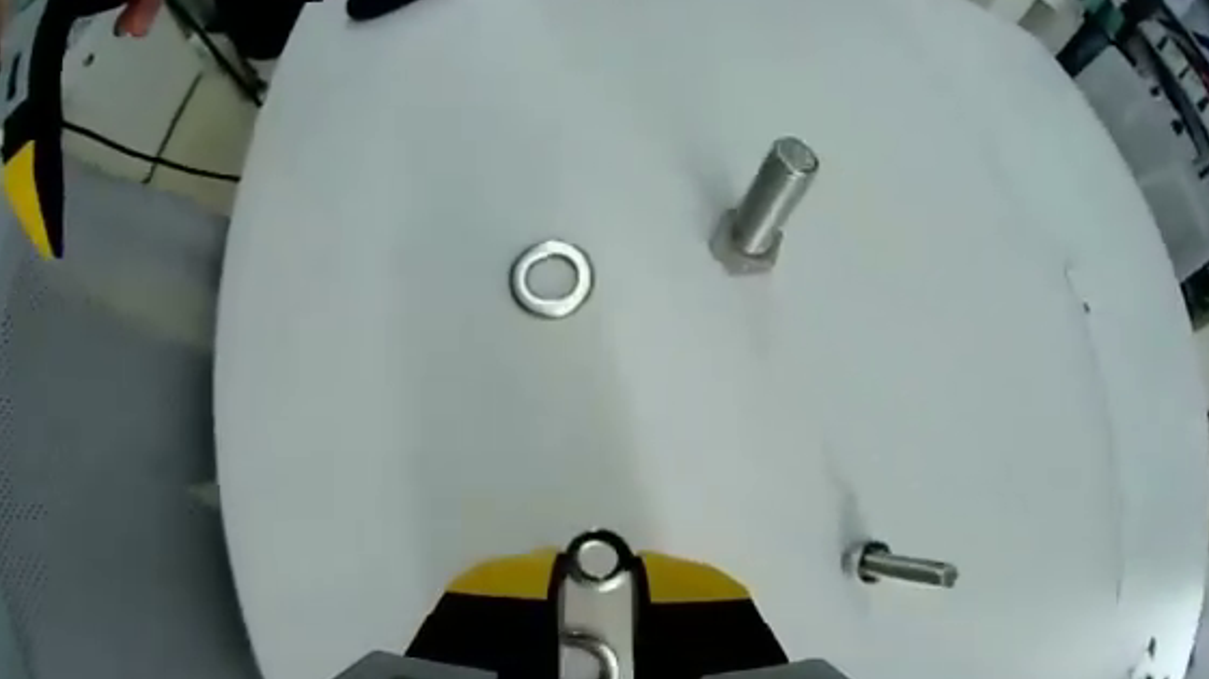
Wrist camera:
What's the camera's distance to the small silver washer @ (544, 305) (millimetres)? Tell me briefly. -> The small silver washer @ (544, 305) has a depth from the camera of 186 millimetres.
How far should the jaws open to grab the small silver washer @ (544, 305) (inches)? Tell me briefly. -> A gripper closing on the small silver washer @ (544, 305) needs an opening of about 1.4 inches.
